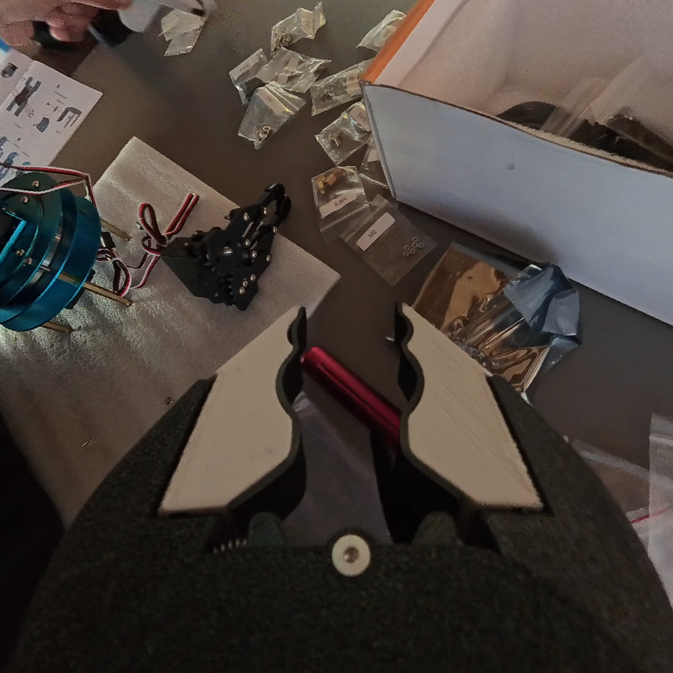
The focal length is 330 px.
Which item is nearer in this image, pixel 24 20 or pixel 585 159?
pixel 585 159

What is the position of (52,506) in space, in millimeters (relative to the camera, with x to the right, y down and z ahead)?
(-219, 132, 272)

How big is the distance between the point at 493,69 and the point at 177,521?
0.272 metres

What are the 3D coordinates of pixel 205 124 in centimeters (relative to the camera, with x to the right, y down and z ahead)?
(-12.7, -21.0, 34.5)

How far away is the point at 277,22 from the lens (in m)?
0.352

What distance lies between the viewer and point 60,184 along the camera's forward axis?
0.803 feet

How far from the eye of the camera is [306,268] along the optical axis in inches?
9.69

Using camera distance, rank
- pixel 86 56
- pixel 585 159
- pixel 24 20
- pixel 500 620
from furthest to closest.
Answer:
pixel 86 56 → pixel 24 20 → pixel 585 159 → pixel 500 620

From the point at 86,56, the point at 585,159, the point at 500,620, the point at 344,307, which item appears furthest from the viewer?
the point at 86,56

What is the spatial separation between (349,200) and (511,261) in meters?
0.124

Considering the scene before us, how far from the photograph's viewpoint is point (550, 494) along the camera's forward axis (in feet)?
0.201

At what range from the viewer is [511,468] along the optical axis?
0.066m

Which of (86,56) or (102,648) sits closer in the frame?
(102,648)

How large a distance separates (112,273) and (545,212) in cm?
35.0

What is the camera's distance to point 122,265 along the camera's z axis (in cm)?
30.6

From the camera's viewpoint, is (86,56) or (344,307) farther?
(86,56)

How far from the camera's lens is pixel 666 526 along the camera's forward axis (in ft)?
0.433

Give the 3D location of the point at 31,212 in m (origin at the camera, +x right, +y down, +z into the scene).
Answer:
(-0.221, -0.090, 0.261)

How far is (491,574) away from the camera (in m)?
0.047

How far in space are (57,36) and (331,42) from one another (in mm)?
282

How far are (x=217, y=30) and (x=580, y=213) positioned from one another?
44.7 centimetres

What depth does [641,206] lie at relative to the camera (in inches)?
4.58

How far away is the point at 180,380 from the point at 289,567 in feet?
0.773
